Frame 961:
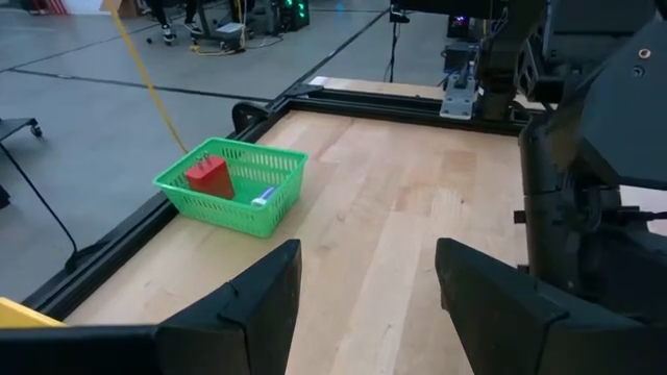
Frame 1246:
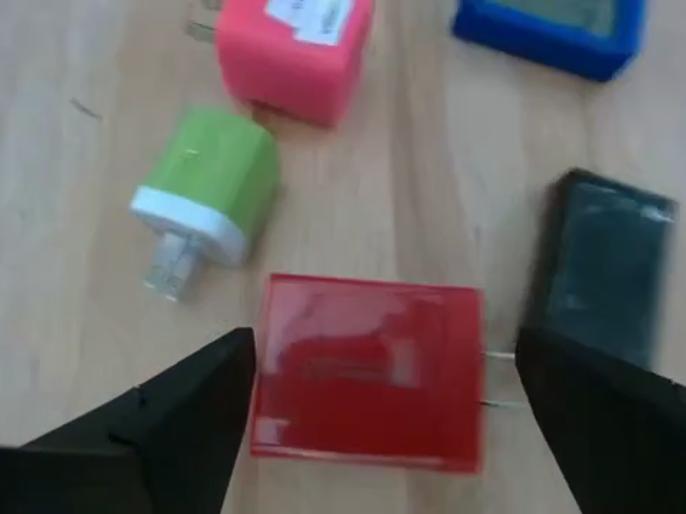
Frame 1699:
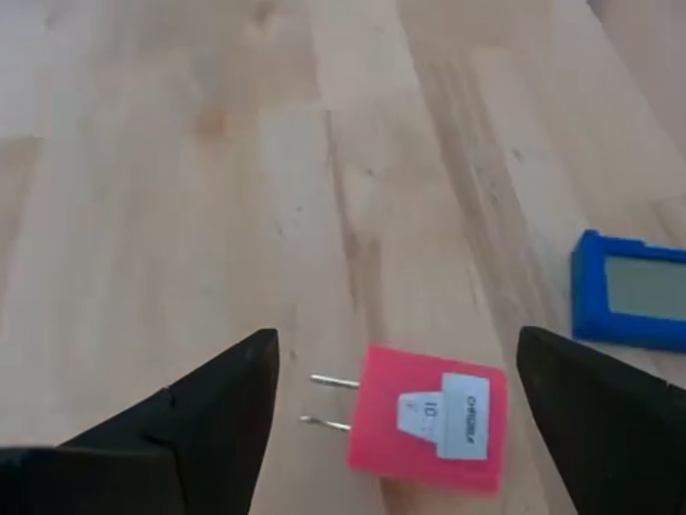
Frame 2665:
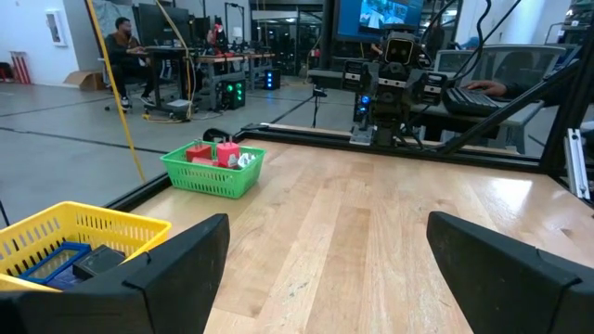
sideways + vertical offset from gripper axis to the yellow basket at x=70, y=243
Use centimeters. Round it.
28 to the left / 14 down
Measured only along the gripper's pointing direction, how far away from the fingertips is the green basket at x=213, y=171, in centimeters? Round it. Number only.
36
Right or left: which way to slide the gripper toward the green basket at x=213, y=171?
left
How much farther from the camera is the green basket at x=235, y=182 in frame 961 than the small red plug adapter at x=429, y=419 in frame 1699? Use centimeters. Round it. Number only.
36
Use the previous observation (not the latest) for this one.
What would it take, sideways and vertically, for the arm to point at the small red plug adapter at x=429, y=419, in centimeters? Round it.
1 to the right / 2 down
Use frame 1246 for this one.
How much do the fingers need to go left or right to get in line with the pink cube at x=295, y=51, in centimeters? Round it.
2 to the left
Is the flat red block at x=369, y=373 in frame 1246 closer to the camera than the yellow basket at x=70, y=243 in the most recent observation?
Yes.
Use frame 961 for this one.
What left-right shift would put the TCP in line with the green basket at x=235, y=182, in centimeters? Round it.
15 to the left
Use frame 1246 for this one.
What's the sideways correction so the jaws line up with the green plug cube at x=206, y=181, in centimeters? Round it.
5 to the left
